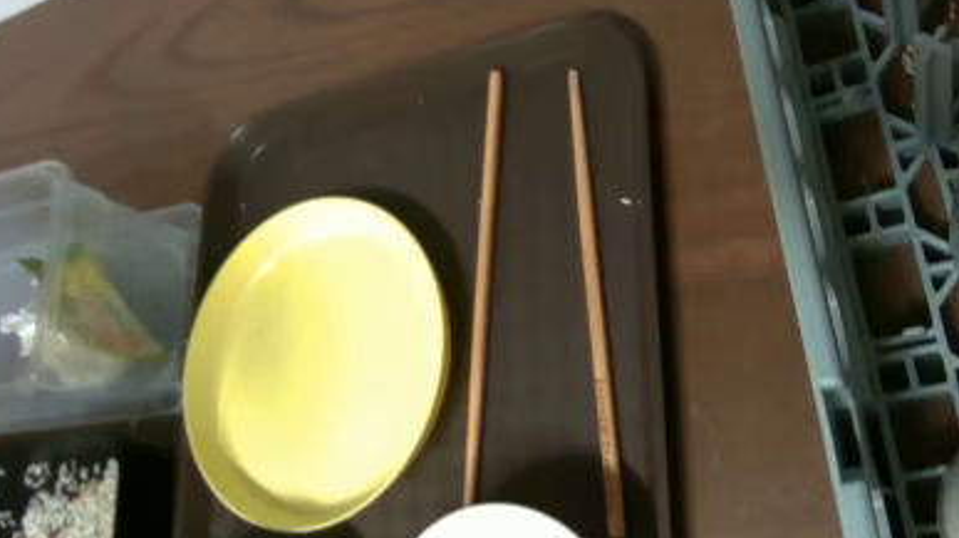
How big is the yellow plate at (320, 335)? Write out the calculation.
Real size ≈ 18.3 cm
Edge pixels: (315, 199), (315, 529)
Size in the image = 529 - 199 = 330 px
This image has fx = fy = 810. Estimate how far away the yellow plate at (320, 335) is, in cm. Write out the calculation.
Depth = focal length × real size / size in the image = 810 × 18.3 / 330 = 44.9 cm
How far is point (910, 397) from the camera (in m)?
0.311
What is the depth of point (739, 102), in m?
0.381
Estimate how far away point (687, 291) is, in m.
0.374
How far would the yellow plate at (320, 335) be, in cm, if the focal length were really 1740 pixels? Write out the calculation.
Depth = focal length × real size / size in the image = 1740 × 18.3 / 330 = 96.5 cm
